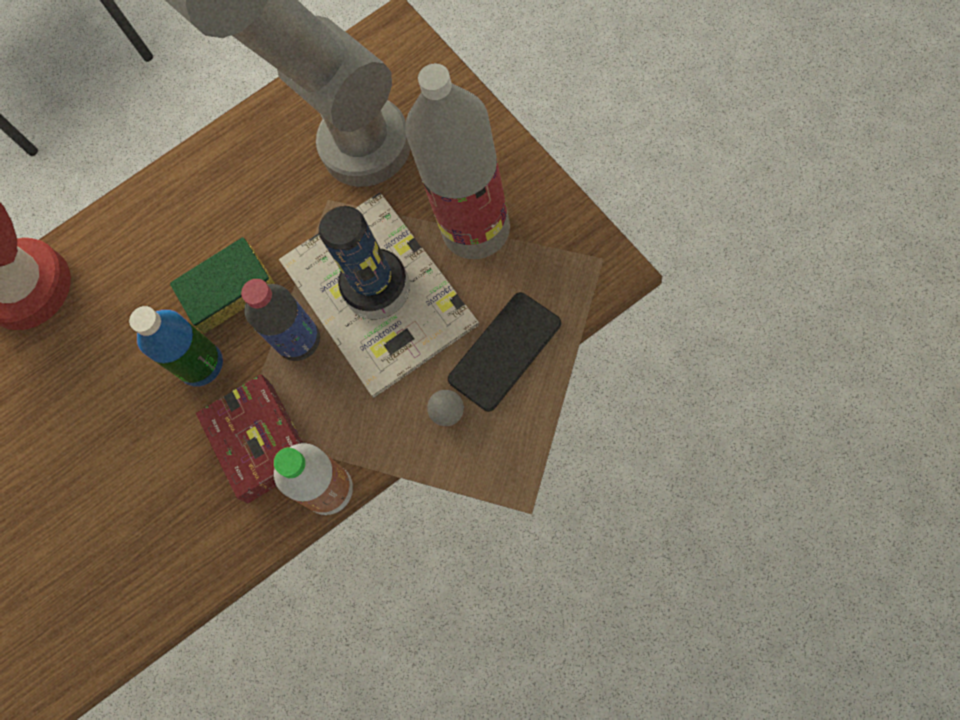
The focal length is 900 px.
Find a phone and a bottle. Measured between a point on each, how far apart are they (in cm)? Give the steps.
Phone: pixel (504, 351), depth ≈ 108.6 cm
Bottle: pixel (312, 479), depth ≈ 95.4 cm
Offset in the image plane ≈ 24.8 cm
Depth offset = 108.6 - 95.4 = 13.2 cm
Total distance = sqrt(offset in the image plane^2 + depth offset^2) = sqrt(24.8^2 + 13.2^2) = 28.1 cm
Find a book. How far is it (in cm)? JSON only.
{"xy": [395, 333], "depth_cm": 111.1}
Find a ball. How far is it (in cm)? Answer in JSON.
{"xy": [445, 408], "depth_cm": 103.7}
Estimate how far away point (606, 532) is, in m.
1.802
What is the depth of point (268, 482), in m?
1.050
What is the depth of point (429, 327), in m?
1.108
